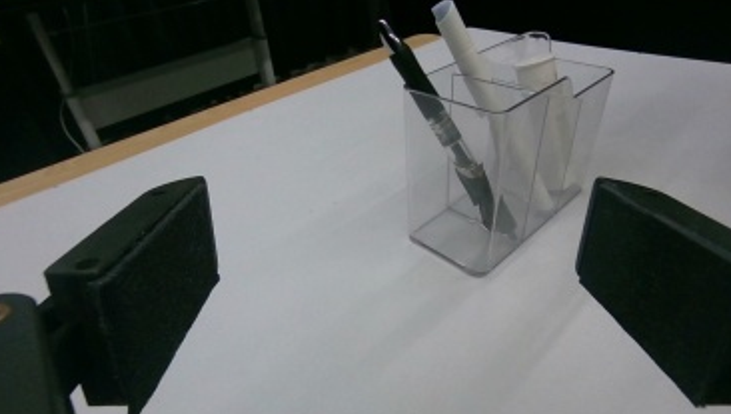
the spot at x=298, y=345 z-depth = 22.1 cm
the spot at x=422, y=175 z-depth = 24.3 cm
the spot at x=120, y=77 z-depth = 157.2 cm
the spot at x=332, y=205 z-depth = 32.3 cm
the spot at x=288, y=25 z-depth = 190.6 cm
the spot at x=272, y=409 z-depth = 19.3 cm
